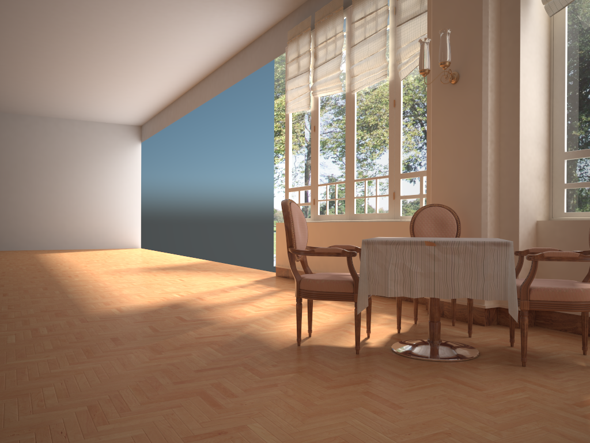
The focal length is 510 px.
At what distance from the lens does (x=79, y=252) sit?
13.8m

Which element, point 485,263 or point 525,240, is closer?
point 485,263

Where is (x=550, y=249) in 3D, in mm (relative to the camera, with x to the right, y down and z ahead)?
(1567, 133, 3133)

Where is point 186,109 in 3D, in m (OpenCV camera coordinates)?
(-2.64, -2.88, 12.43)

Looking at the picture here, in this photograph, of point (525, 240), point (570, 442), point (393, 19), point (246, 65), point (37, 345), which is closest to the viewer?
point (570, 442)

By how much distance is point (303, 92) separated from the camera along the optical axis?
714 cm

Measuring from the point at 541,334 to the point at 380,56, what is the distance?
343 centimetres

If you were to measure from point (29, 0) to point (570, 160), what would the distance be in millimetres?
7443

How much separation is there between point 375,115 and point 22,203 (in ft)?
42.2

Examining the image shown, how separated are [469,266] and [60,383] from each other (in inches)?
83.0

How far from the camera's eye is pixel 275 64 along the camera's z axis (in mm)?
13942

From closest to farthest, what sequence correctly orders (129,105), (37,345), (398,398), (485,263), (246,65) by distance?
(398,398), (485,263), (37,345), (246,65), (129,105)

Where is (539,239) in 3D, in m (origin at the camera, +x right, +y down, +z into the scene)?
(1.84, 0.09, 3.85)

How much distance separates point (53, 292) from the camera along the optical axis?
5.73 metres

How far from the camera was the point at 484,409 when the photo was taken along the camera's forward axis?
2.11 metres

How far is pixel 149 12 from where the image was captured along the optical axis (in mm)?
7800

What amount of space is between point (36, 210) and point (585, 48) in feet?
49.9

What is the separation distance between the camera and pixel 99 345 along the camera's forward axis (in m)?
3.19

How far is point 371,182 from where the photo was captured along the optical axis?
590 centimetres

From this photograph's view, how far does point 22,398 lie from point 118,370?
0.51 metres

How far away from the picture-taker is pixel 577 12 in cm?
376

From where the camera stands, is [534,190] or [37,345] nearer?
[37,345]

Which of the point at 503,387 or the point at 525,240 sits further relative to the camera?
the point at 525,240
